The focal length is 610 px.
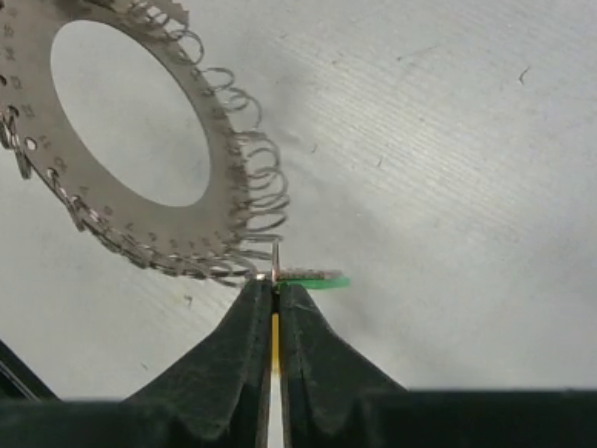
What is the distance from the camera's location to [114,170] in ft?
1.271

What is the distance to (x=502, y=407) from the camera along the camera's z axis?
0.110 ft

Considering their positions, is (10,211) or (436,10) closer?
(436,10)

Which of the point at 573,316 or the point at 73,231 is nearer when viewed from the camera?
the point at 573,316

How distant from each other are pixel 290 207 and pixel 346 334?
7.8 cm

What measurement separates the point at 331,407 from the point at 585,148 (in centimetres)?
27.5

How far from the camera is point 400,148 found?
13.03 inches

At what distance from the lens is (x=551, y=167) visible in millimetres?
307

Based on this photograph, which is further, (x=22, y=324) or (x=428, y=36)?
(x=22, y=324)

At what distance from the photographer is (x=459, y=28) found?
1.073 feet

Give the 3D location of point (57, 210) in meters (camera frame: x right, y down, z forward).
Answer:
(-0.160, -0.009, 0.399)

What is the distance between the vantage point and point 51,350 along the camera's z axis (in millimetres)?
391

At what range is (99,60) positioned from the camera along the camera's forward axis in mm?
398

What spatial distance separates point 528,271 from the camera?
30.6 centimetres

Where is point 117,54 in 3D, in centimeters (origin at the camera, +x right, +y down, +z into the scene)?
(-11.9, -11.1, 39.4)

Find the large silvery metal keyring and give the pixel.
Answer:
[166,224]

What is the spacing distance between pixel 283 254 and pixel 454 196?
0.100m

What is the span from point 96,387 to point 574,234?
0.292 meters
